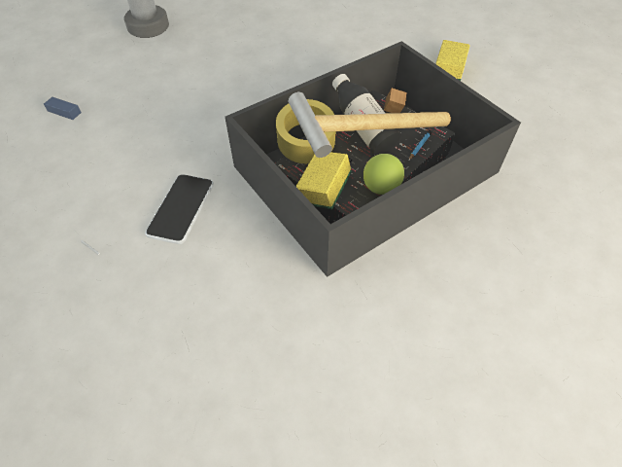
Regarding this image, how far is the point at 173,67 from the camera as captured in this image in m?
1.090

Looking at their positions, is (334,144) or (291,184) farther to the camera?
(334,144)

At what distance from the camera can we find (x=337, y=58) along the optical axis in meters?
1.110

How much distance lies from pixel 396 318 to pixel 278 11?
2.998 ft

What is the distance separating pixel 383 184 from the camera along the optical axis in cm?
73.5

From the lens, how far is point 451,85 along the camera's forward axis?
87.0 centimetres

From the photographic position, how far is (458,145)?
3.043 ft

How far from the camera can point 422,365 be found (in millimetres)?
664

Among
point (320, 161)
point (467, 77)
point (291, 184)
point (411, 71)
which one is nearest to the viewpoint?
point (291, 184)

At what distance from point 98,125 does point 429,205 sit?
0.683 m

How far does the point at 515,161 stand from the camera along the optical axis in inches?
35.59

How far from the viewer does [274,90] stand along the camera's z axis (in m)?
1.037

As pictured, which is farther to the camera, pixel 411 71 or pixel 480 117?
pixel 411 71

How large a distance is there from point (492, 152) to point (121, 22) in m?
0.975

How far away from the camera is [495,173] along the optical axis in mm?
881

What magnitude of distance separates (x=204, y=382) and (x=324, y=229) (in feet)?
0.883

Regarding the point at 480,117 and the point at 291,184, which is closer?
the point at 291,184

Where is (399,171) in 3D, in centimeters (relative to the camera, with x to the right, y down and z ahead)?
(13.9, -9.7, 73.7)

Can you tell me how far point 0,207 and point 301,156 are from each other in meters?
0.545

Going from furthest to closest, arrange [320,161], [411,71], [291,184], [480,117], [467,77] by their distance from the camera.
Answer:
[467,77]
[411,71]
[480,117]
[320,161]
[291,184]

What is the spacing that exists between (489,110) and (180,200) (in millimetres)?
566

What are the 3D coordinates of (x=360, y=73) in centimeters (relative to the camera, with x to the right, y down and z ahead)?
(9.5, -31.1, 91.6)

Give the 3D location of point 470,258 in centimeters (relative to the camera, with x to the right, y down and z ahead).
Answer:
(26.2, 4.1, 77.2)
